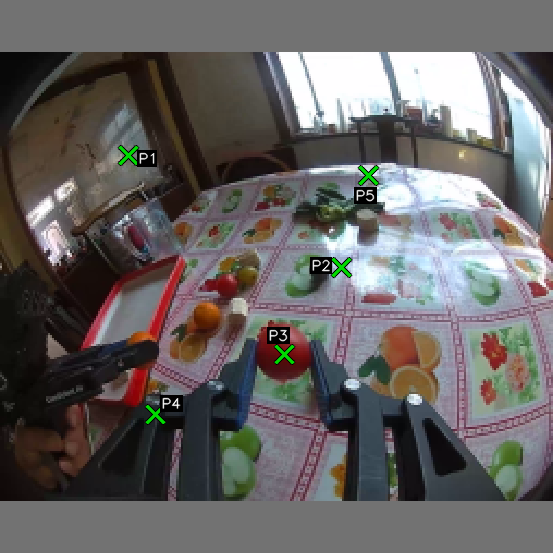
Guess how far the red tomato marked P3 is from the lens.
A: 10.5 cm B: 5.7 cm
A: 10.5 cm
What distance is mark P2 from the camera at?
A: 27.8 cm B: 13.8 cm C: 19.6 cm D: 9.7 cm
A: 27.8 cm
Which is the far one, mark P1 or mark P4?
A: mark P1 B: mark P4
A: mark P1
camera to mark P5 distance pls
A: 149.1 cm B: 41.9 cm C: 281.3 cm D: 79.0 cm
B: 41.9 cm
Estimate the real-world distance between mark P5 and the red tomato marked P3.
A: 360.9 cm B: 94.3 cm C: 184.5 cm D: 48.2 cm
D: 48.2 cm
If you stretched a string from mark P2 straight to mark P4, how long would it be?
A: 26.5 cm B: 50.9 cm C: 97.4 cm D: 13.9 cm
A: 26.5 cm
